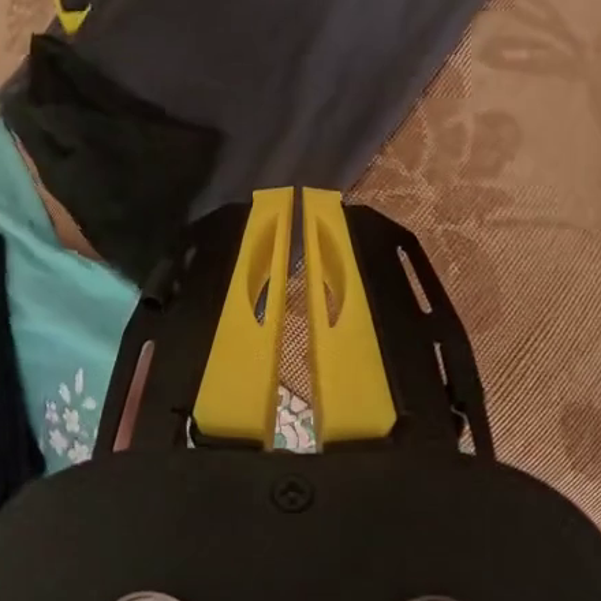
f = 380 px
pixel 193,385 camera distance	0.07m.
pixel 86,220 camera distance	0.25m.
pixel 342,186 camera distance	0.22m.
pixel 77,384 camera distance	0.26m.
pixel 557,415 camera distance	0.20m.
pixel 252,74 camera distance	0.23m.
